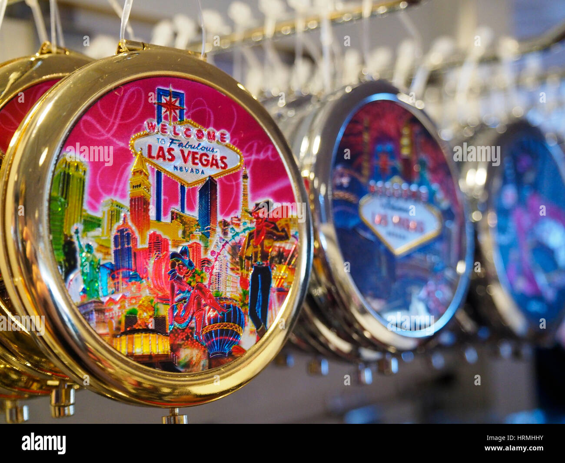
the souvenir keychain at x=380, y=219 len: 72 millimetres
